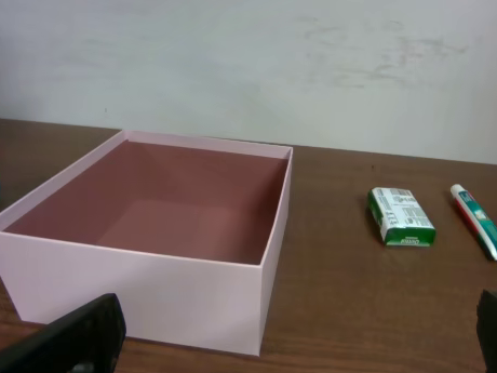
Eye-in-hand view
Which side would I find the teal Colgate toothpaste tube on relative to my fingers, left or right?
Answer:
right
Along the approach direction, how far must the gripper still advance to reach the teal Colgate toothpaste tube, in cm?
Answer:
26.6 centimetres
